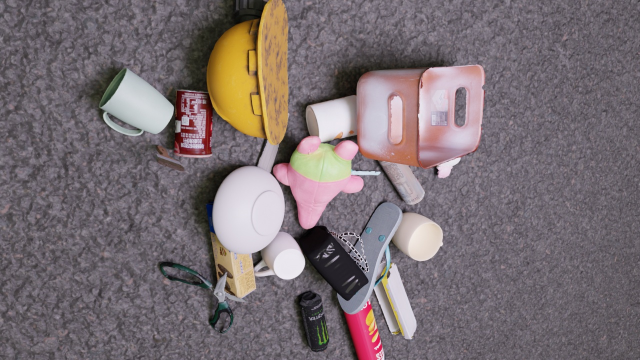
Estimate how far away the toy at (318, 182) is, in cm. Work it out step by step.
Edges: (292, 196), (357, 145)
Physical size ≈ 17.0 cm
Size in pixels = √((357 - 292)² + (196 - 145)²) = 83 px
Focal length ≈ 460 px
Depth = focal length · physical size / size in pixels = 460 · 17.0 / 83 = 94.2 cm
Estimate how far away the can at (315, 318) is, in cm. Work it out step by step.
Edges: (308, 291), (321, 351)
Physical size ≈ 14.2 cm
Size in pixels = √((321 - 308)² + (351 - 291)²) = 61 px
Depth = focal length · physical size / size in pixels = 460 · 14.2 / 61 = 107.1 cm
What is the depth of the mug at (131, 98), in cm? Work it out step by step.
Edges: (106, 89), (163, 129)
Physical size ≈ 12.5 cm
Size in pixels = √((163 - 106)² + (129 - 89)²) = 70 px
Depth = focal length · physical size / size in pixels = 460 · 12.5 / 70 = 82.1 cm
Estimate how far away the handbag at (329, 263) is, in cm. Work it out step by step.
Edges: (314, 226), (366, 284)
Physical size ≈ 17.0 cm
Size in pixels = √((366 - 314)² + (284 - 226)²) = 78 px
Depth = focal length · physical size / size in pixels = 460 · 17.0 / 78 = 100.3 cm
